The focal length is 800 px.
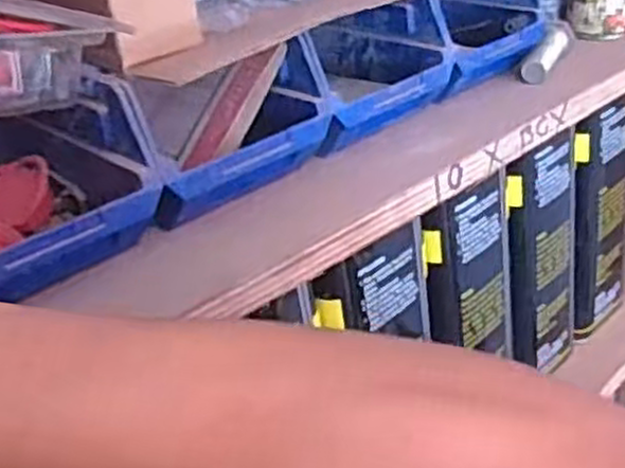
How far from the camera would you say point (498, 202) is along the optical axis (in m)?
0.546

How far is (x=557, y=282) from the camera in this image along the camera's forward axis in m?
0.639

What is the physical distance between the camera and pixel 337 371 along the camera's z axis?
0.247m

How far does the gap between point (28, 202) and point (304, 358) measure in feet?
0.719

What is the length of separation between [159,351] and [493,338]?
390 millimetres

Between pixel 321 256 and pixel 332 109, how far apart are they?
0.085 meters

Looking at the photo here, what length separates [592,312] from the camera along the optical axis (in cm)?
69.9

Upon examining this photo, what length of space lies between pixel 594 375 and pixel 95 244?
48.3 cm

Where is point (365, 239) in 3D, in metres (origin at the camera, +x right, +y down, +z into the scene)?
(0.028, 0.002, 0.409)

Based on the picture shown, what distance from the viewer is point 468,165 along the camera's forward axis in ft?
1.470

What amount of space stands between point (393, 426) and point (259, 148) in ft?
0.662

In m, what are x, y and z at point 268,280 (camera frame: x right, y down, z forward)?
(-0.018, 0.020, 0.377)

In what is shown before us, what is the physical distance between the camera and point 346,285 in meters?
0.478

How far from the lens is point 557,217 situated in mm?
608

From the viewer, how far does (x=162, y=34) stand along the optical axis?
401mm

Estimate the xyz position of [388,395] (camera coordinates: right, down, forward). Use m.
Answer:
(0.023, 0.047, 0.244)

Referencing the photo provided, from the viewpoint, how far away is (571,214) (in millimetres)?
623
